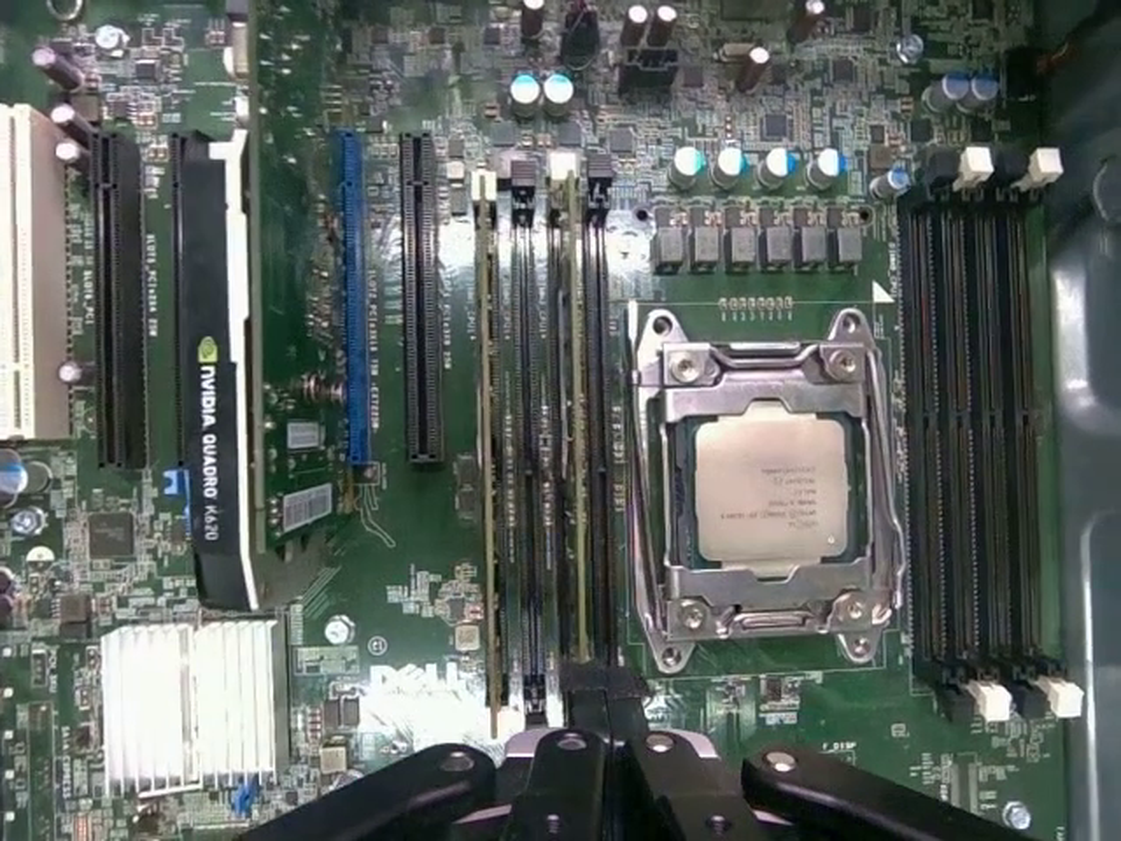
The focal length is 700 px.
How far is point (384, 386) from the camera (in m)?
0.195
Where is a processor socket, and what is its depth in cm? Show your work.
Pixel: (769, 493)
Opposite edges: (632, 489), (892, 475)
Size in pixels = √((892 - 632)² + (489 - 475)²) = 260 px
True size ≈ 7.5 cm
Depth = focal length × true size / size in pixels = 700 × 7.5 / 260 = 20.2 cm
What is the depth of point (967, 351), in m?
0.204
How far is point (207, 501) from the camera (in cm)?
12.4
